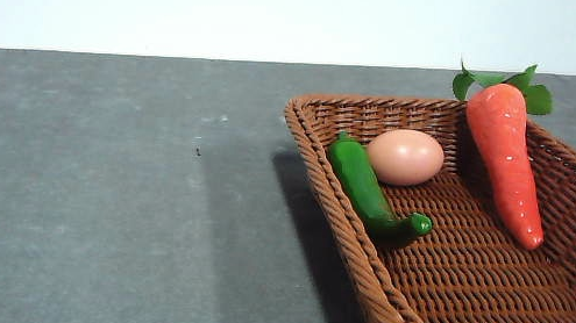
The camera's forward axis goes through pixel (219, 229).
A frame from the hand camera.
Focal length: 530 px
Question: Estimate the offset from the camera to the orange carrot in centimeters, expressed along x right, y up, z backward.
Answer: (20.7, 5.0, -38.2)

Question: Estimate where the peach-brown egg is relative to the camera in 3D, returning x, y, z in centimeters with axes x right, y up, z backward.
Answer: (14.1, 5.6, -40.2)

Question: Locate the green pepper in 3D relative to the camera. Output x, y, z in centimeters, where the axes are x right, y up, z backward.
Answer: (10.2, 2.8, -36.4)

